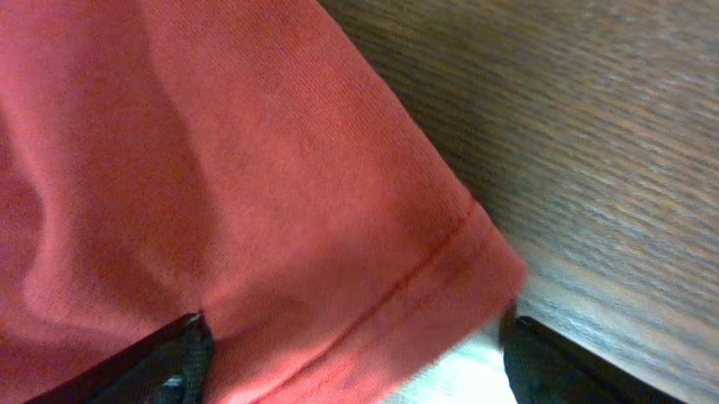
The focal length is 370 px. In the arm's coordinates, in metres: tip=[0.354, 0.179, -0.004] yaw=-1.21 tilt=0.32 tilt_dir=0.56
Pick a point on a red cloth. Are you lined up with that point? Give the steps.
Red cloth: pixel (230, 185)
Going straight down, the gripper lands at: (355, 335)
Gap right in the image ≈ -0.031 m
Gap up in the image ≈ 0.040 m
Image right, in the arm's axes = (cos(yaw), sin(yaw)) = (cos(-1.21), sin(-1.21)) = (0.353, -0.936)
Image up, in the arm's axes = (-sin(yaw), cos(yaw)) = (0.936, 0.353)
Move = gap right × image right + gap up × image up = -0.031 × (0.353, -0.936) + 0.040 × (0.936, 0.353) = (0.026, 0.043) m
Target = tip + move = (0.354, 0.179) + (0.026, 0.043) = (0.380, 0.222) m
Distance to move = √(0.026² + 0.043²) = 0.050 m
Lined up (within 0.02 m)? 0.050 ≥ 0.02, so no
